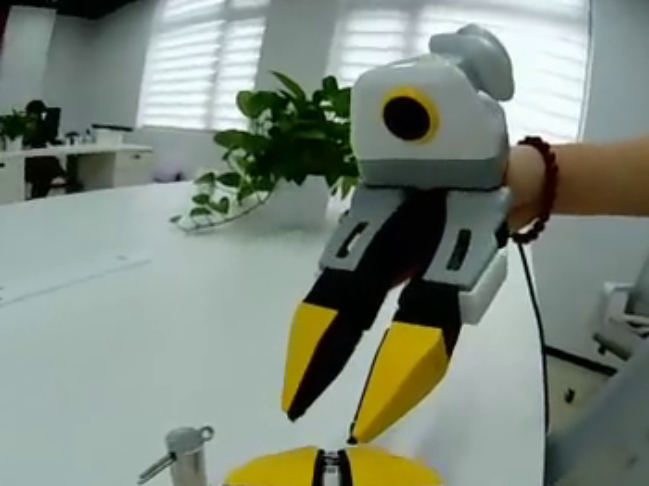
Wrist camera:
1. From the camera's point of view, is the spot at pixel (132, 21) or the spot at pixel (557, 383) farther away?
[a] the spot at pixel (557, 383) [b] the spot at pixel (132, 21)
[b] the spot at pixel (132, 21)
2. Camera distance of the spot at pixel (329, 38)?
[a] 26.9 feet [b] 12.7 feet [c] 18.5 feet [d] 8.7 feet
[d] 8.7 feet
3. The spot at pixel (510, 82) — depth?
[a] 2.7 feet [b] 1.6 feet [c] 0.5 feet [d] 0.9 feet
[c] 0.5 feet
4. how far is it the spot at pixel (557, 383) to the spot at pixel (132, 21)
[a] 18.3 feet [b] 131.8 feet [c] 68.2 feet [d] 35.3 feet
[a] 18.3 feet
